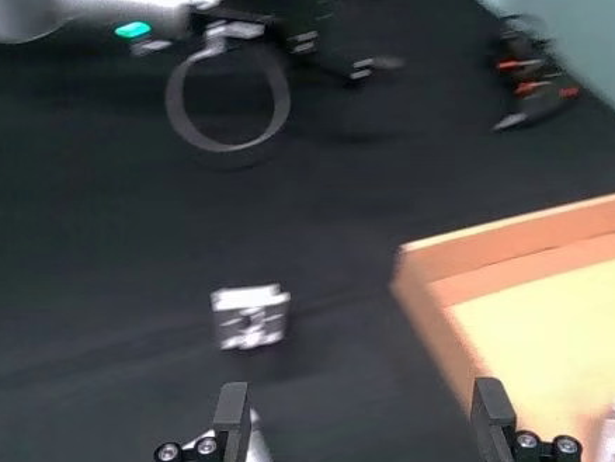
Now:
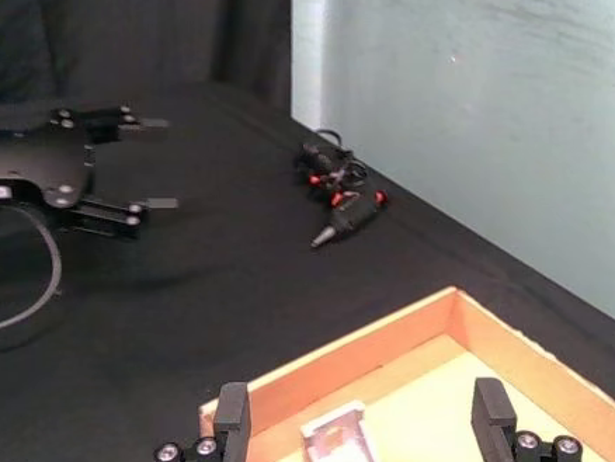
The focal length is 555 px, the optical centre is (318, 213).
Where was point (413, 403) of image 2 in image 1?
[579, 284]
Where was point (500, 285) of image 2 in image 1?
out of view
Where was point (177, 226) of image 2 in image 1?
[370, 90]
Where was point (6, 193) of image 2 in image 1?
[260, 32]
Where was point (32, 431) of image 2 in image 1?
[259, 237]
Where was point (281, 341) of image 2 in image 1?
[462, 208]
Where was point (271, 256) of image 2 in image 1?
[456, 131]
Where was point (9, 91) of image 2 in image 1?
out of view
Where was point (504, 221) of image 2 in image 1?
out of view
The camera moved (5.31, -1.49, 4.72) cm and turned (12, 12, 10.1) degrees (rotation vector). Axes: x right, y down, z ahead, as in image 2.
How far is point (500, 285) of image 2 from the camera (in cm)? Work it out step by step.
In image 1: out of view, so can't triangulate
Depth by eye ≈ 46.9 cm
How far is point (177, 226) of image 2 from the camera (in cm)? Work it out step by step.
In image 1: (370, 90)
Lens distortion: small
Corrected for the turn = (370, 90) rotated by (-12, -12, -10.1) degrees = (242, 211)
Shift in x = 242 - 177 = 65 px
Pixels from centre = 242 - 318 = -76 px
Depth = (focal length × move right - pixels from centre × move ahead) / shift = (555 × 5.31 - (-76) × 4.72) / 65 = (2947.05 - (-358.72)) / 65 = 3305.77 / 65 = 50.9 cm
